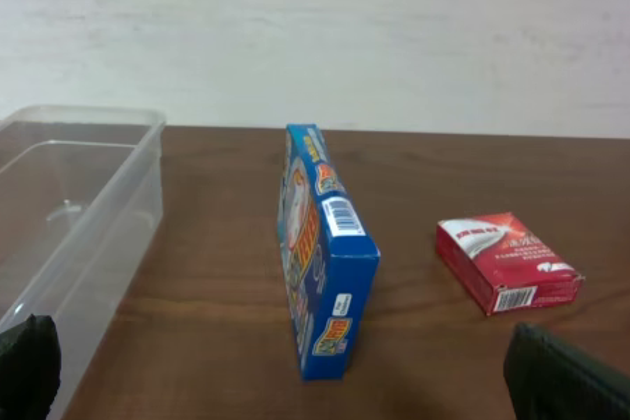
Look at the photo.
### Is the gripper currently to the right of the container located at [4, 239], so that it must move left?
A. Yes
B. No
A. Yes

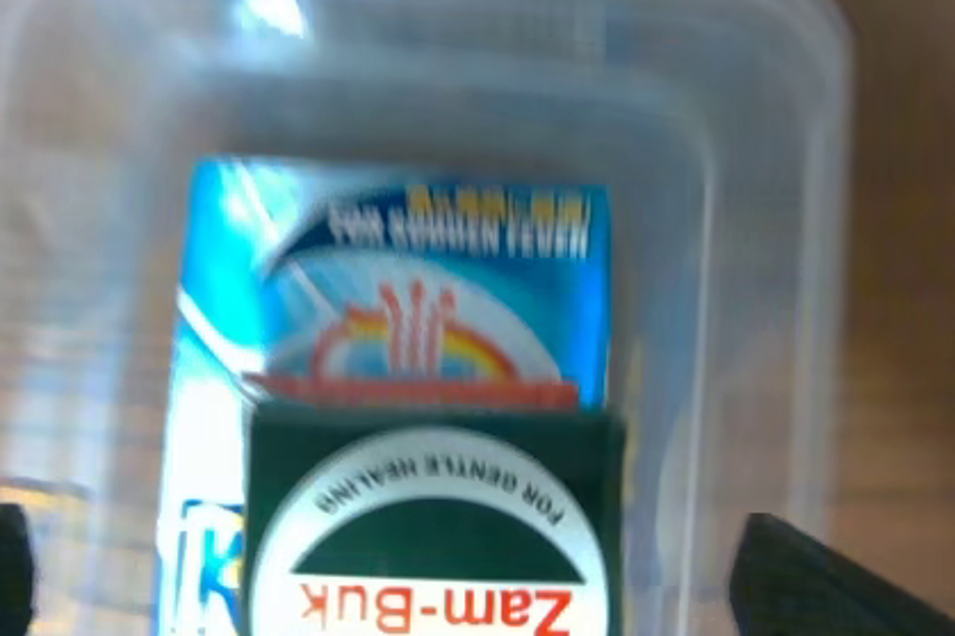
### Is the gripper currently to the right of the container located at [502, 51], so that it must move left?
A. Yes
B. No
B. No

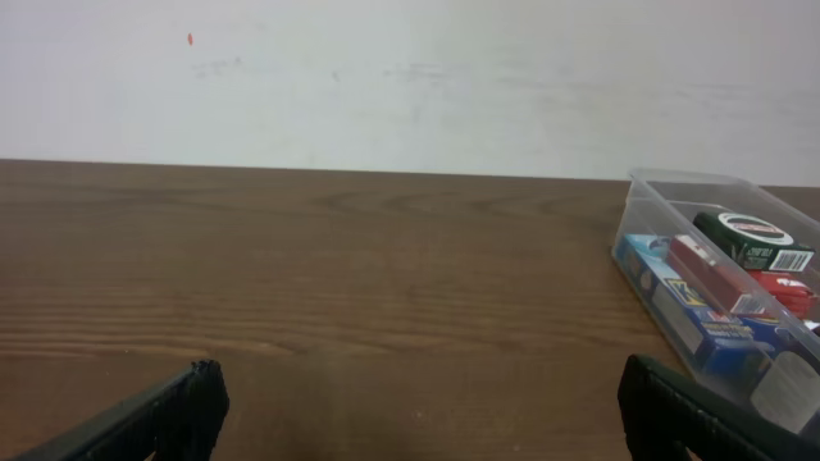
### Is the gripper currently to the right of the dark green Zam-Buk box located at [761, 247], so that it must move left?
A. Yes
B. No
B. No

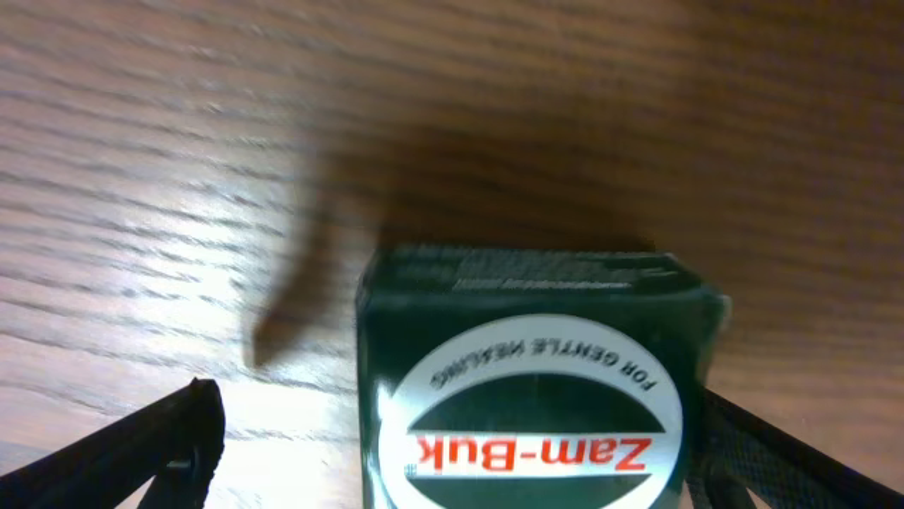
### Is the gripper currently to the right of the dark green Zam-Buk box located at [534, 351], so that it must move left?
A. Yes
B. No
B. No

